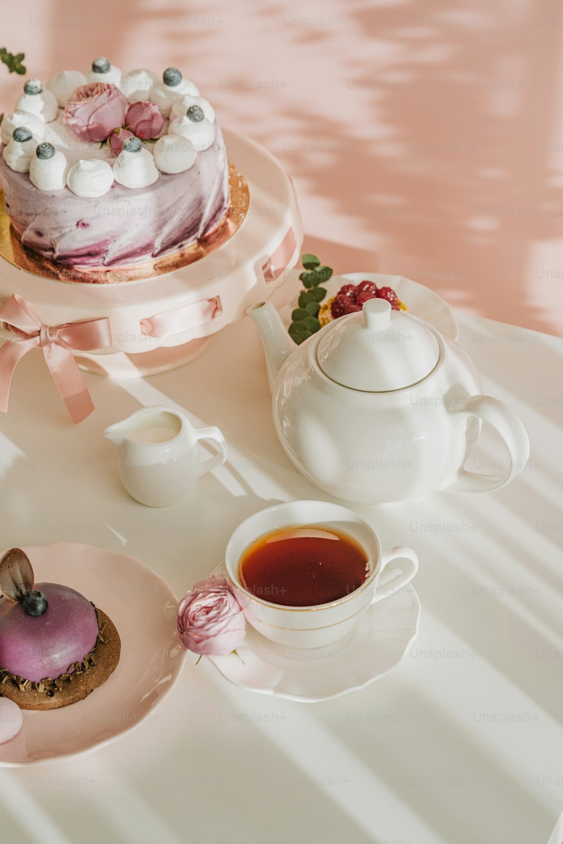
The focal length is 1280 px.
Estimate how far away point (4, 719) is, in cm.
81.4
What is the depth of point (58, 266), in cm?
102.3
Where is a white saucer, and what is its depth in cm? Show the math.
Pixel: (329, 661)
Edges: (235, 685), (417, 625)
Apparent size = √((417 - 235)² + (685 - 625)²) = 192 px
Real size ≈ 13.0 cm
Distance from the camera = focal length · real size / apparent size = 1280 · 13.0 / 192 = 86.7 cm
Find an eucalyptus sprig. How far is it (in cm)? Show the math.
Pixel: (309, 299)
Edges: (298, 345), (317, 258)
Apparent size = √((317 - 298)² + (345 - 258)²) = 89 px
Real size ≈ 8.0 cm
Distance from the camera = focal length · real size / apparent size = 1280 · 8.0 / 89 = 115.1 cm
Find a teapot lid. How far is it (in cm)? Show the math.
Pixel: (377, 349)
Edges: (316, 350), (439, 348)
Apparent size = √((439 - 316)² + (350 - 348)²) = 123 px
Real size ≈ 8.8 cm
Distance from the camera = focal length · real size / apparent size = 1280 · 8.8 / 123 = 91.6 cm
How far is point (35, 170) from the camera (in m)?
0.97
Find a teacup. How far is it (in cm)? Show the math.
Pixel: (320, 614)
Edges: (231, 584), (418, 565)
Apparent size = √((418 - 231)² + (584 - 565)²) = 188 px
Real size ≈ 12.6 cm
Distance from the camera = focal length · real size / apparent size = 1280 · 12.6 / 188 = 85.8 cm
